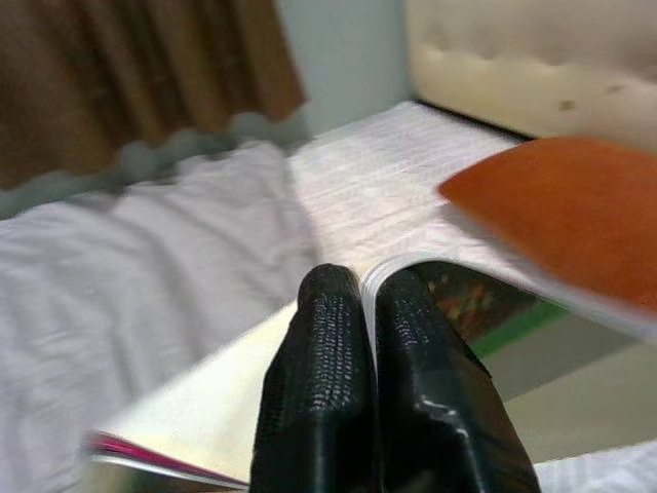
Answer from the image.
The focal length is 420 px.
Measured from the camera, the spot at pixel <168, 63> is 85.2 cm away.
The distance from the spot at pixel <369, 229> to the spot at pixel <285, 148> is 44.3 cm.
The z-distance from the camera to the spot at pixel <368, 325> is 7.9 cm.
Between the spot at pixel <477, 62> and the spot at pixel <221, 257>, the more distant from the lens is the spot at pixel <477, 62>.
